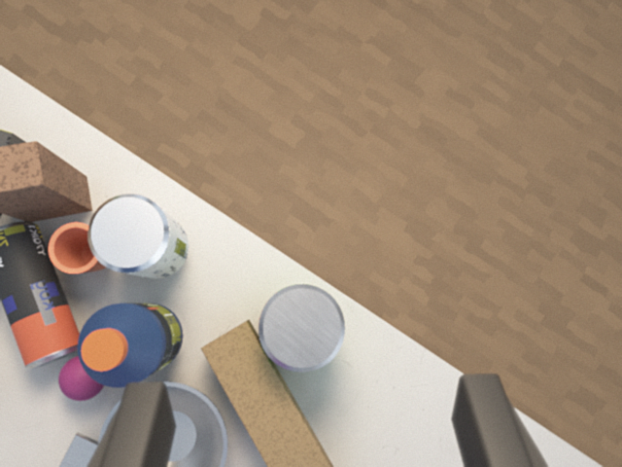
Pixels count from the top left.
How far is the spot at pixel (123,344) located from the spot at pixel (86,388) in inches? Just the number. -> 5.6
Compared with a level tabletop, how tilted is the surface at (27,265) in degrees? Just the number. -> 31
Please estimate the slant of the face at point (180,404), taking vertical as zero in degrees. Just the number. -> 54
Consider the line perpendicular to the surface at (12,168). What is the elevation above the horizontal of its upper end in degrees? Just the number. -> 90
